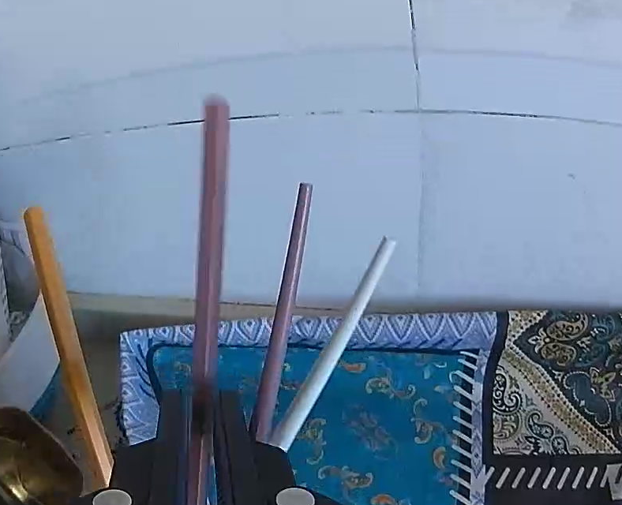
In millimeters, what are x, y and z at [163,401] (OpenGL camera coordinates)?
(-32, -34, -103)

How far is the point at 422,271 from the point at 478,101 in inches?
4.04

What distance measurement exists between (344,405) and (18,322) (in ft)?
0.66

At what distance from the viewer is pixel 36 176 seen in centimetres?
26.9

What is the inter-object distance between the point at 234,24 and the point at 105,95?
0.268 feet

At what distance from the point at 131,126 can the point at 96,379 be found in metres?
0.18

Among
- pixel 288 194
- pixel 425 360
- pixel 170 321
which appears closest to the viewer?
pixel 288 194

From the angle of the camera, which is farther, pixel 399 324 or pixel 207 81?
pixel 399 324

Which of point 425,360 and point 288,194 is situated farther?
point 425,360

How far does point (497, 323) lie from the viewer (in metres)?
0.26

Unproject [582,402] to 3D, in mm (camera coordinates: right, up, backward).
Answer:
(182, -89, -270)

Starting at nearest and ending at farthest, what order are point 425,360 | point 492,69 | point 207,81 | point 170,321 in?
point 492,69
point 207,81
point 425,360
point 170,321

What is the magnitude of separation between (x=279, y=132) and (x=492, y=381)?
0.20 metres

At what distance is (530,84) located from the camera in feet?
0.64

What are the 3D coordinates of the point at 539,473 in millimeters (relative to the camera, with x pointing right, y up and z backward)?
(141, -121, -241)

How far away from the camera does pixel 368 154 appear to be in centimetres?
23.3

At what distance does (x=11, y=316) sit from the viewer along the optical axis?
226 mm

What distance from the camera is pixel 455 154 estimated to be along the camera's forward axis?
224 millimetres

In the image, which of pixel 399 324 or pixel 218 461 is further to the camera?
pixel 399 324

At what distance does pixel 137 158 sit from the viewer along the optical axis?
252 millimetres

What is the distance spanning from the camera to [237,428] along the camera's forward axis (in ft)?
0.32

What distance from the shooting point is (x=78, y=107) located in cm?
23.6

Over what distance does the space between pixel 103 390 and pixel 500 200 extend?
0.28 metres
